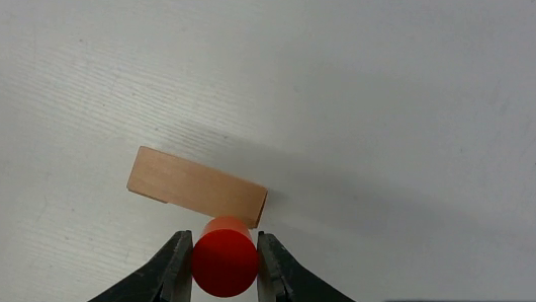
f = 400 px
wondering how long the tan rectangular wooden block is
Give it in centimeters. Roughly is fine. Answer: 8 centimeters.
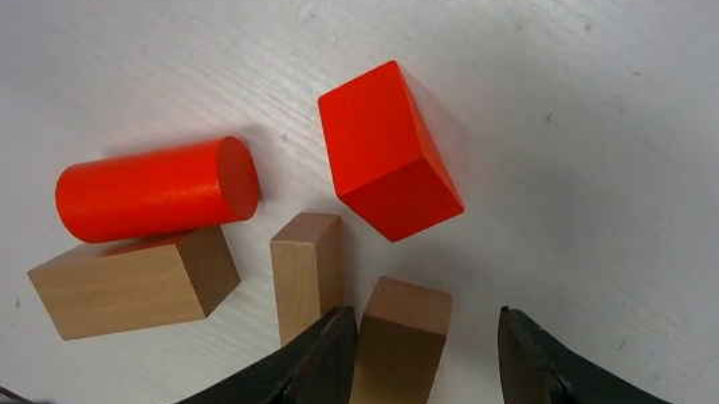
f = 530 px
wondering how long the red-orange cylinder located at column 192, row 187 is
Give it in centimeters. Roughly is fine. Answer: 5 centimeters.
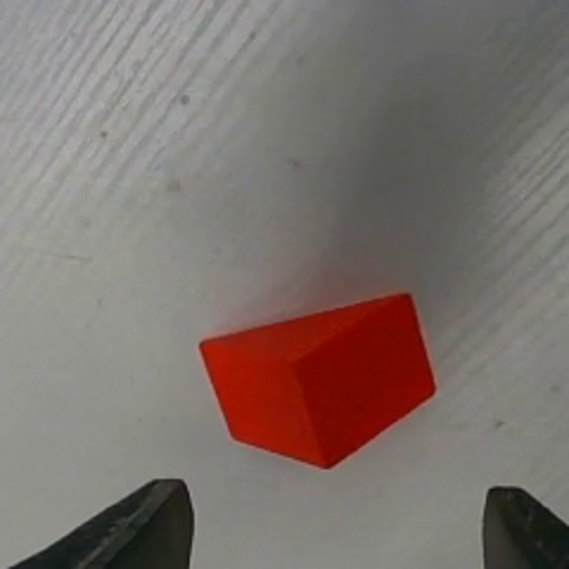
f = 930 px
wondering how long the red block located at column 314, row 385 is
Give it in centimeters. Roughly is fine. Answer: 5 centimeters.
